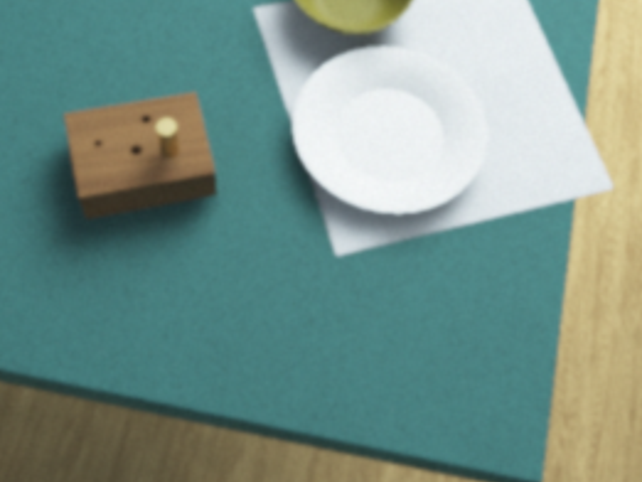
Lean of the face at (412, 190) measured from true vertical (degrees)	69°
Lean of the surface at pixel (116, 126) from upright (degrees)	90°
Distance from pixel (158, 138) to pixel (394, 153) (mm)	196 millimetres
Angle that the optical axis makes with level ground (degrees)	63°
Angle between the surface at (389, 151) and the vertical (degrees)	90°
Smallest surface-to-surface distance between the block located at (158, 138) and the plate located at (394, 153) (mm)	71 millimetres
